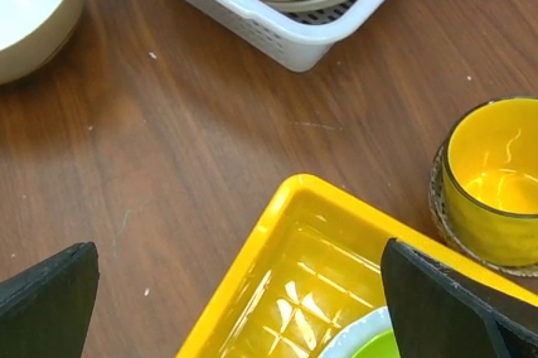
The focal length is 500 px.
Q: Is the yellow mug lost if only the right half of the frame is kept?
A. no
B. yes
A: A. no
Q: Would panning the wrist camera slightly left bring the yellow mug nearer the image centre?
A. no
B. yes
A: A. no
